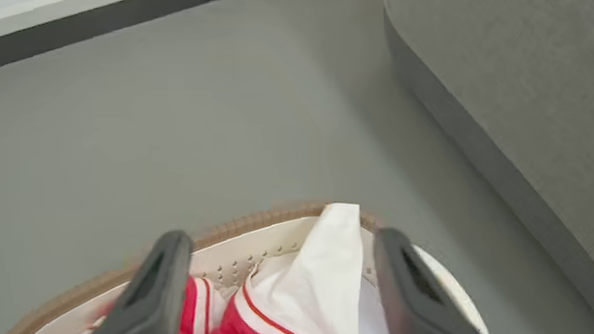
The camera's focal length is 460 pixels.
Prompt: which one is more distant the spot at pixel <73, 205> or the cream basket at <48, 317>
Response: spot at pixel <73, 205>

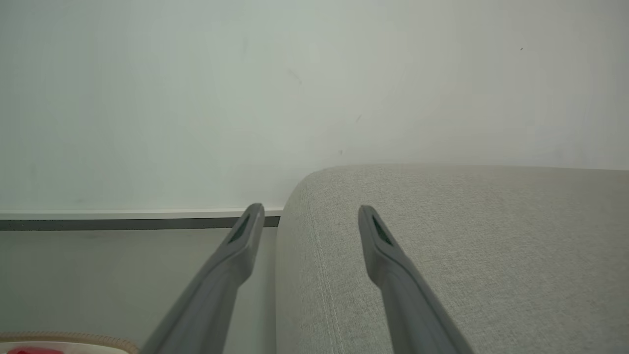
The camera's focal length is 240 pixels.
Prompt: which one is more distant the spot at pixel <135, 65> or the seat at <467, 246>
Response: spot at pixel <135, 65>

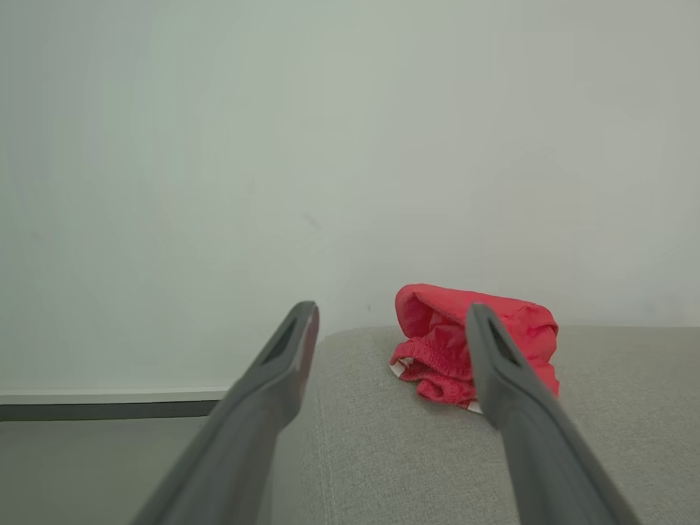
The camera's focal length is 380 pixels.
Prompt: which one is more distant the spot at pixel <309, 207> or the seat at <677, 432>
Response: spot at pixel <309, 207>

